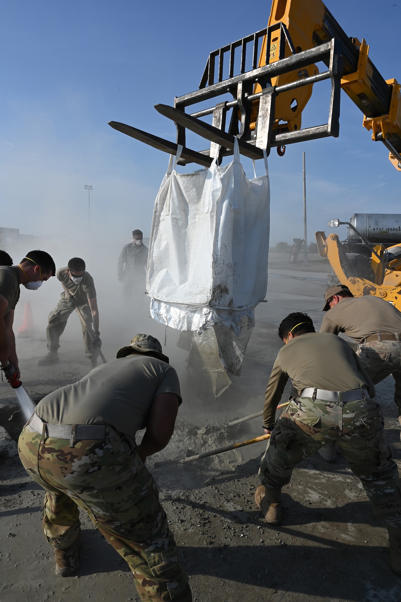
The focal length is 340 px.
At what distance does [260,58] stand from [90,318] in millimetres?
4252

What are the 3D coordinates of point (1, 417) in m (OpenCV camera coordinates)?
(-2.23, 1.31, 3.84)

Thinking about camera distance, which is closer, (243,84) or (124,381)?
(124,381)

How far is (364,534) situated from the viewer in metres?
2.35

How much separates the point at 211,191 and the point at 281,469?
207 cm

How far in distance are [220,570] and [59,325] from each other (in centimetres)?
462

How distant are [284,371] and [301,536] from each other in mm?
1104

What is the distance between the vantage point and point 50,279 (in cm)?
1448

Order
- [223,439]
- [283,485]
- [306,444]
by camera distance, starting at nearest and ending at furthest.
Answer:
[306,444] < [283,485] < [223,439]

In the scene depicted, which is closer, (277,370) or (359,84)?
(277,370)

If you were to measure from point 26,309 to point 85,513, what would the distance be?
643cm

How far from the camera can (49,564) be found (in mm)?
2088

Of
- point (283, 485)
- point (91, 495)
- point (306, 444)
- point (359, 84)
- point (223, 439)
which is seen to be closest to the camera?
point (91, 495)

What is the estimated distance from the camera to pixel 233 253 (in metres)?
2.75

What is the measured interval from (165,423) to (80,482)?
459mm

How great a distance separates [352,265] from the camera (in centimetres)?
840

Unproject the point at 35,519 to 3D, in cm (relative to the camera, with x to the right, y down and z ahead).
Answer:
(-118, 156, 244)

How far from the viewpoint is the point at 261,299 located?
3.12m

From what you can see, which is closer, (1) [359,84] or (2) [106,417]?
(2) [106,417]

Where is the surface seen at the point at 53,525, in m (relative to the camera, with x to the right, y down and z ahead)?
(-0.85, 1.29, 1.97)

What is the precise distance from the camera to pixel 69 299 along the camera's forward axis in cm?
561

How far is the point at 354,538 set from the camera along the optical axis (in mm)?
2311

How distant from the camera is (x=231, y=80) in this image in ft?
8.61
